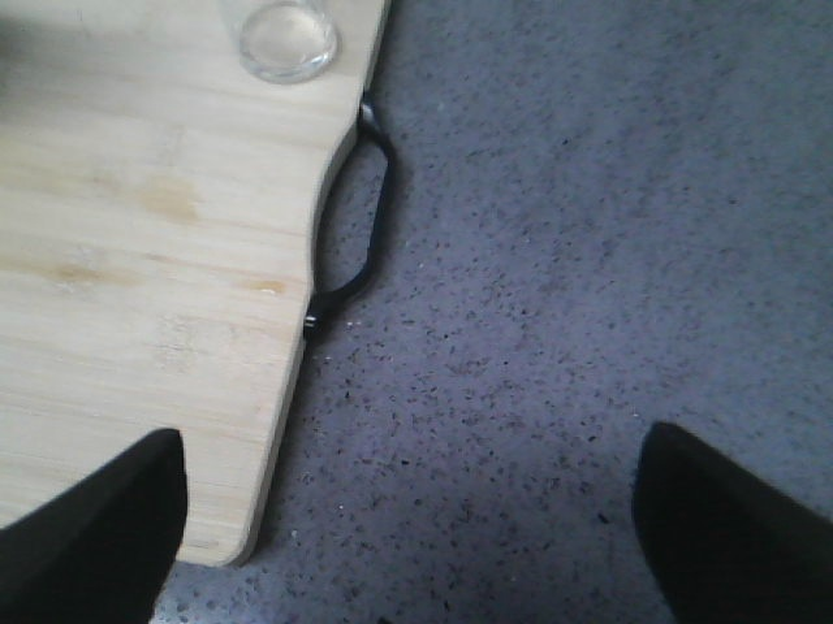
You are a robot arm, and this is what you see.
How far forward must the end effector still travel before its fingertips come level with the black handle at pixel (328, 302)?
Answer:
roughly 12.3 cm
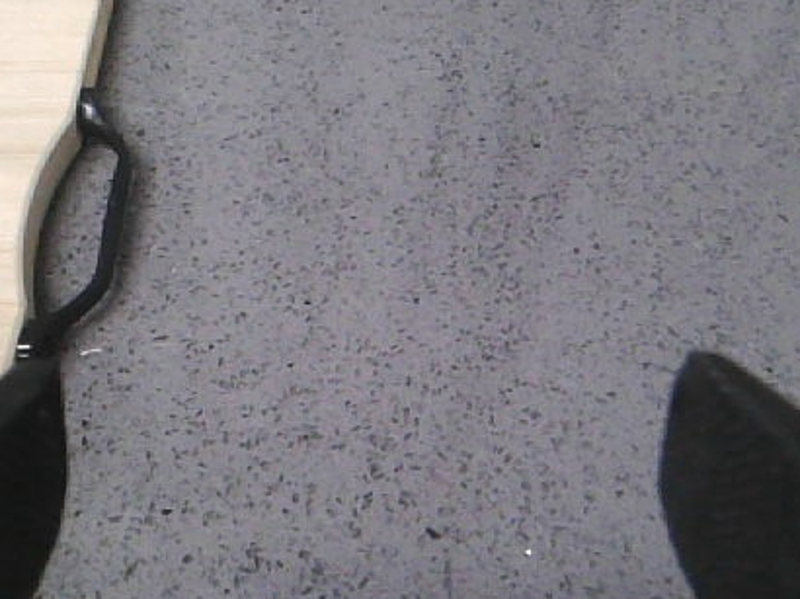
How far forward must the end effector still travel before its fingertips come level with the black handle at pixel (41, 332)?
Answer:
roughly 14.7 cm
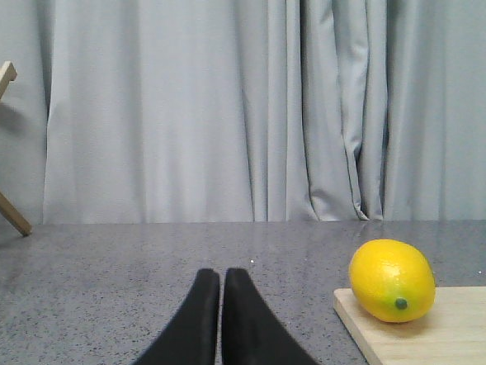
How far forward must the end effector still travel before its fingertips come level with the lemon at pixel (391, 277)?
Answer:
roughly 16.9 cm
